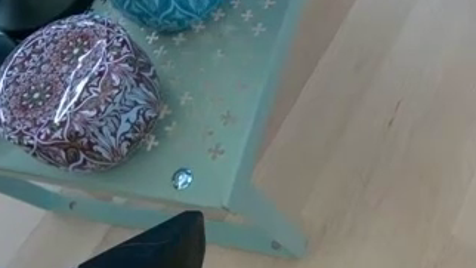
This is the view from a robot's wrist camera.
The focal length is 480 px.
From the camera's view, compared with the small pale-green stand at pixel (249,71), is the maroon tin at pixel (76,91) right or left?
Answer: left
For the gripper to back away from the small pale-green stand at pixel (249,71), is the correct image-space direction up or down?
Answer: down
